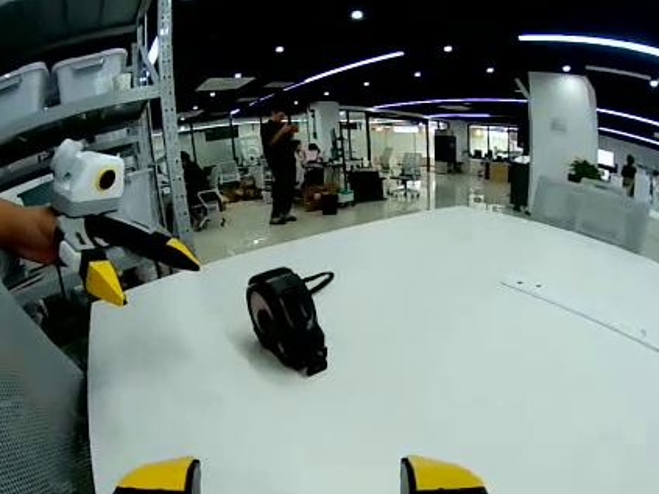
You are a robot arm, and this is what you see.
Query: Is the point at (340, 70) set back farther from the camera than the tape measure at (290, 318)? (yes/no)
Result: yes
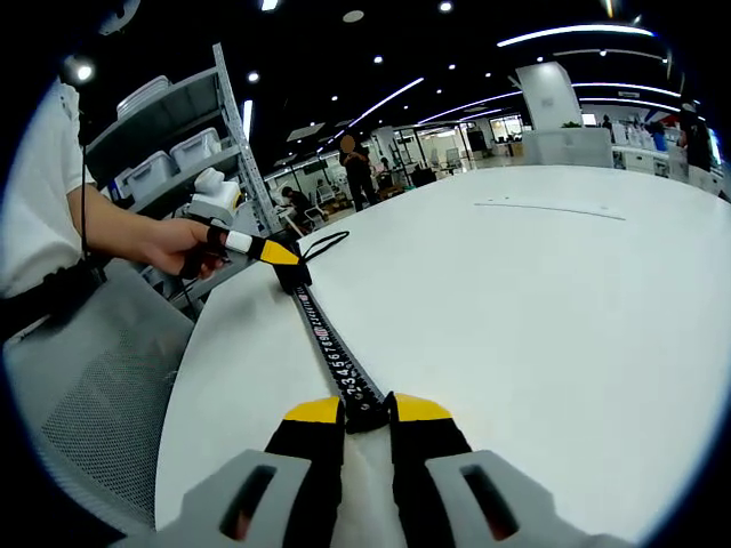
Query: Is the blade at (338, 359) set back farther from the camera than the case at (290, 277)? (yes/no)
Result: no
